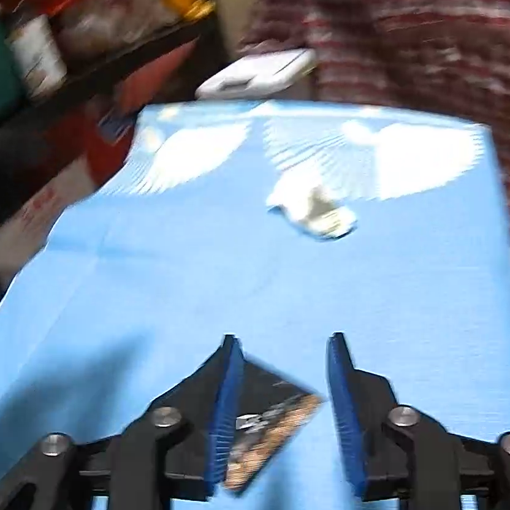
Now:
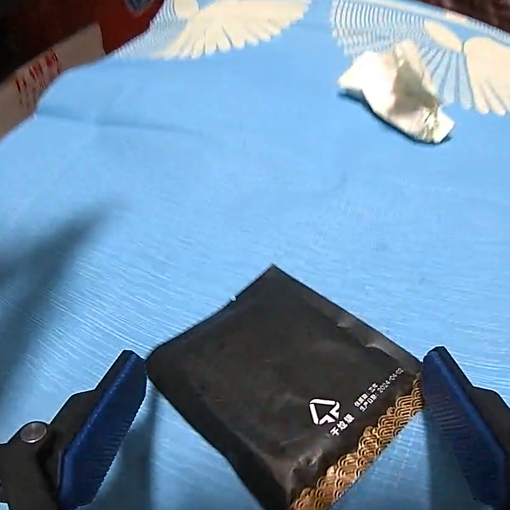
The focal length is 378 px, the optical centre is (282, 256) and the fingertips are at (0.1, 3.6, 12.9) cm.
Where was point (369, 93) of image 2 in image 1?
[289, 208]
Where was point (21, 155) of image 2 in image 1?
[37, 282]
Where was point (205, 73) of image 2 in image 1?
[170, 203]
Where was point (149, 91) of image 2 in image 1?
[131, 225]
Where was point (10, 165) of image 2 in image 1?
[31, 290]
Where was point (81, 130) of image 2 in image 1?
[84, 261]
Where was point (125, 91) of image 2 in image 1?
[111, 227]
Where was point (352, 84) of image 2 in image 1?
[276, 203]
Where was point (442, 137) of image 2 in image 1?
[347, 230]
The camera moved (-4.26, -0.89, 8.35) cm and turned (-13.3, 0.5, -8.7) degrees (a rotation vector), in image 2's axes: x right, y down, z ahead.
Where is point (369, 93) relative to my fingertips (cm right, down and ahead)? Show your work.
Match in image 1: (289, 208)
Lens distortion: too large to triangulate
Estimated depth: about 24.2 cm
Right of the camera: about 6.1 cm
Down from the camera: about -11.4 cm
From the fingertips = (right, down, depth) - fingertips = (6.1, -11.4, 24.2) - (0.1, 3.6, 12.9) = (6.0, -15.0, 11.3) cm
Would the fingertips close on that exact spot? no
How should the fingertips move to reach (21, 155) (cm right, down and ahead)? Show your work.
Match in image 1: (37, 282)
Lens distortion: too large to triangulate
Estimated depth: about 24.2 cm
Right of the camera: about -21.0 cm
Down from the camera: about -8.1 cm
From the fingertips = (right, down, depth) - fingertips = (-21.0, -8.1, 24.2) - (0.1, 3.6, 12.9) = (-21.1, -11.7, 11.3) cm
Would the fingertips close on that exact spot? no
